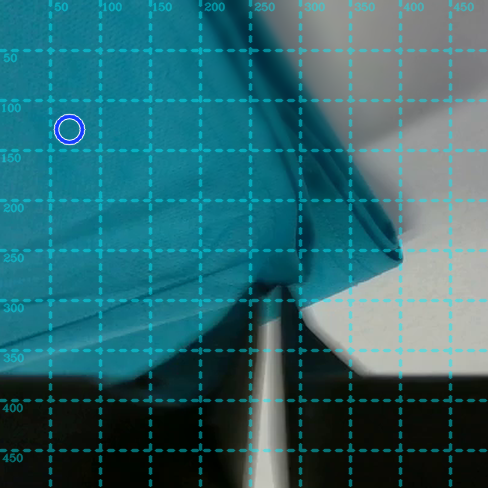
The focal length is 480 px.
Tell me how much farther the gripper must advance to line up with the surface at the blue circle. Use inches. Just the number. 2.1
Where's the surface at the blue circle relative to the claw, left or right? left
